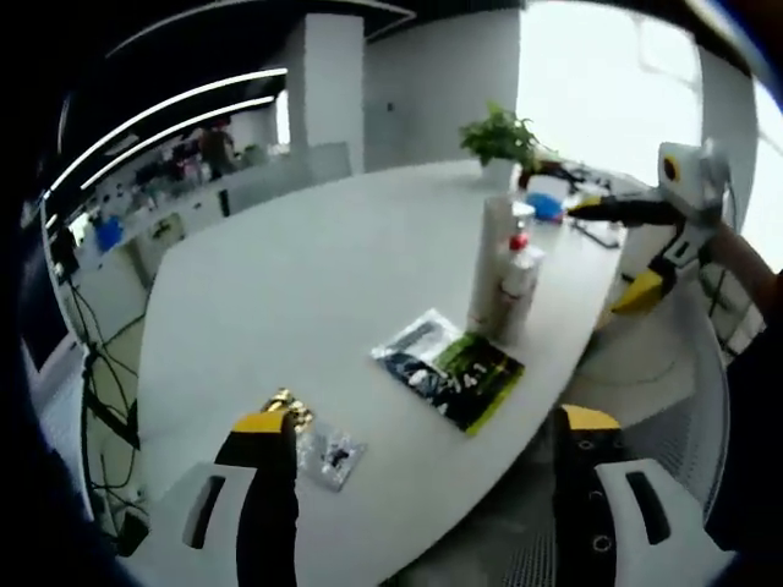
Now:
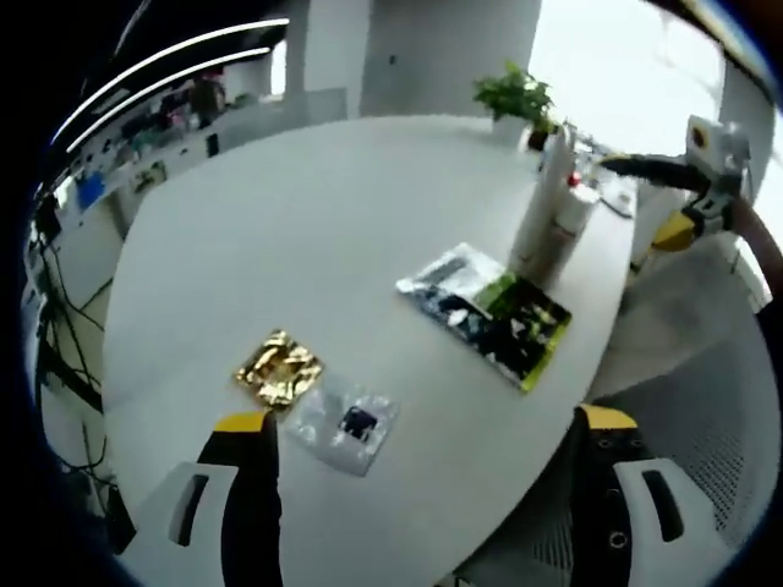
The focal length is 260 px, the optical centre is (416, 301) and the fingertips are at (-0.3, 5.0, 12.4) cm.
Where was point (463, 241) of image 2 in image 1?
[432, 306]
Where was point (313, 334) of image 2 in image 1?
[307, 389]
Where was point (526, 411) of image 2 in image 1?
[471, 451]
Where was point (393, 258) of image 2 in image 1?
[372, 327]
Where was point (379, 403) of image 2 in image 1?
[351, 442]
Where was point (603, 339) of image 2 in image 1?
[561, 382]
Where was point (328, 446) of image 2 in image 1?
[314, 471]
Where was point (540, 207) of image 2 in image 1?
[484, 275]
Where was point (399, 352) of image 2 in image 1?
[369, 406]
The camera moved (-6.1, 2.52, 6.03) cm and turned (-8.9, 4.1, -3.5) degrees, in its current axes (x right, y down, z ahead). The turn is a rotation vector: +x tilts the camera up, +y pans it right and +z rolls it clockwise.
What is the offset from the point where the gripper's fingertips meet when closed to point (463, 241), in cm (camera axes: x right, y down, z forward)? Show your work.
Match in image 1: (432, 306)
Lens distortion: small
With the camera's turn undone = (432, 306) rotated by (8.9, -4.1, 3.5) degrees = (414, 266)
Parallax in x = 414 - 463 = -49 px
Pixels from centre = 414 - 416 = -2 px
Depth = (focal length * move right - pixels from centre * move ahead) / parallax = (260 * (-6.1) - (-2) * 6.03) / (-49) = (-1586 - (-12.06)) / (-49) = -1573.94 / (-49) = 32.1 cm
Right of the camera ~ 5.9 cm
Down from the camera ~ -7.6 cm
From the fingertips = (right, down, depth) - fingertips = (5.9, -7.6, 32.1) - (-0.3, 5.0, 12.4) = (6.2, -12.6, 19.7) cm
If I closed now, would that point be between the fingertips? no
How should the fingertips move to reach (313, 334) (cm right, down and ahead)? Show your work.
Match in image 1: (307, 389)
Lens distortion: too large to triangulate
Estimated depth ~ 21.3 cm
Right of the camera ~ -9.0 cm
Down from the camera ~ 2.9 cm
From the fingertips = (right, down, depth) - fingertips = (-9.0, 2.9, 21.3) - (-0.3, 5.0, 12.4) = (-8.7, -2.1, 8.9) cm
If I closed now, would that point be between the fingertips? no
